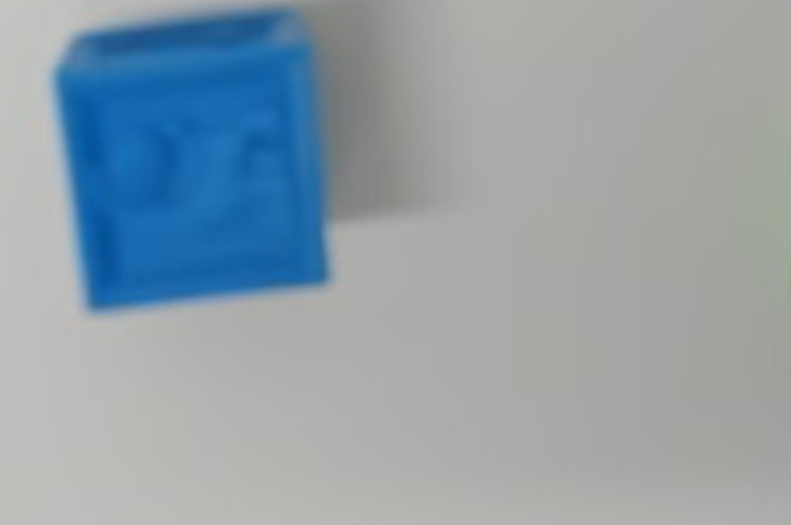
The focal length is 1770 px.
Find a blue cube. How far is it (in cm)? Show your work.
Pixel: (190, 113)
Endpoints: (71, 172), (321, 142)
Size in pixels = sqrt((321 - 71)^2 + (172 - 142)^2) = 252 px
Actual size: about 5.4 cm
Distance from the camera = focal length * actual size / size in pixels = 1770 * 5.4 / 252 = 37.9 cm
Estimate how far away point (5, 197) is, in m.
0.428
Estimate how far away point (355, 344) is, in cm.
44.0
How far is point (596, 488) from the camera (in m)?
0.451
